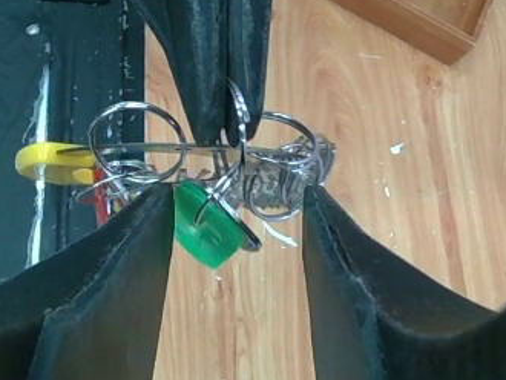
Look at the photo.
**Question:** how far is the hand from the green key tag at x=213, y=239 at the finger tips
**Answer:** 0.5 inches from the fingertips.

